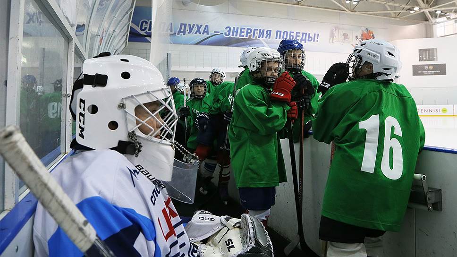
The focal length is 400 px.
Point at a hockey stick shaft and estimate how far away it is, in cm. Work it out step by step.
Location: (296, 187)
Endpoints: (289, 120), (302, 248)
Size in pixels = sqrt((302 - 289)^2 + (248 - 120)^2) = 129 px
True size ≈ 80.5 cm
Depth = focal length * true size / size in pixels = 400 * 80.5 / 129 = 249.6 cm
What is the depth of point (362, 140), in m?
1.892
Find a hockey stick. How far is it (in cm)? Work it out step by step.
Location: (301, 159)
Endpoints: (301, 210), (302, 89)
Size in pixels = sqrt((302 - 301)^2 + (210 - 89)^2) = 121 px
True size ≈ 77.7 cm
Depth = focal length * true size / size in pixels = 400 * 77.7 / 121 = 256.9 cm
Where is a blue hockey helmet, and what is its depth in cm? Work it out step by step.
Location: (292, 55)
Endpoints: (286, 39), (298, 72)
Size in pixels = sqrt((298 - 286)^2 + (72 - 39)^2) = 35 px
True size ≈ 23.4 cm
Depth = focal length * true size / size in pixels = 400 * 23.4 / 35 = 267.4 cm
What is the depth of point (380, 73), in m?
1.984
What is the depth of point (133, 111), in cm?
142.3
